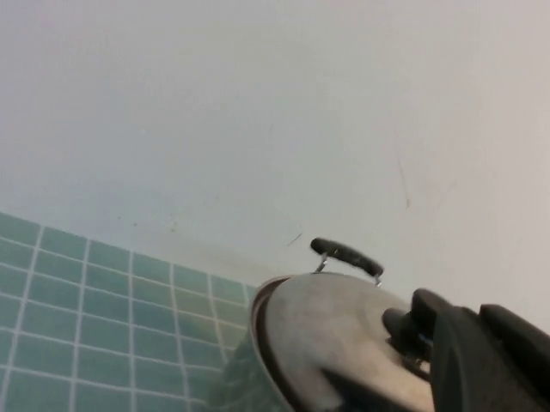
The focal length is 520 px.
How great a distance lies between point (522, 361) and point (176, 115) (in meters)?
0.49

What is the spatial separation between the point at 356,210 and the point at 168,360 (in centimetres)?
28.5

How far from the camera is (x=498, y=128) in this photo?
0.61 meters

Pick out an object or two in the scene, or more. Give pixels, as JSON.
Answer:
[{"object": "lid", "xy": [335, 336]}]

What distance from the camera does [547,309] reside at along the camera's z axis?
806mm

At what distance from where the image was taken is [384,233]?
660 mm

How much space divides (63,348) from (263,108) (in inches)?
11.93

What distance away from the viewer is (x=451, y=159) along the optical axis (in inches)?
24.41

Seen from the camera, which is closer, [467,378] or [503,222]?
[467,378]

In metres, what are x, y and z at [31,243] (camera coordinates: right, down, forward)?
(-0.248, 0.032, 0.541)

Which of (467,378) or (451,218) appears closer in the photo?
(467,378)

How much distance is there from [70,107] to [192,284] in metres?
0.24

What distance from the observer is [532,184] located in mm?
667

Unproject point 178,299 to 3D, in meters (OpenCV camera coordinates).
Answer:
(-0.105, 0.098, 0.583)

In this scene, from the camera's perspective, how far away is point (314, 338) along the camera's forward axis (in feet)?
1.14

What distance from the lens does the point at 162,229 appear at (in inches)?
23.89

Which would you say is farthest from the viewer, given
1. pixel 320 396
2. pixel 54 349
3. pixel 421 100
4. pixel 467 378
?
pixel 421 100

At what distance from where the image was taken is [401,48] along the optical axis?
542mm
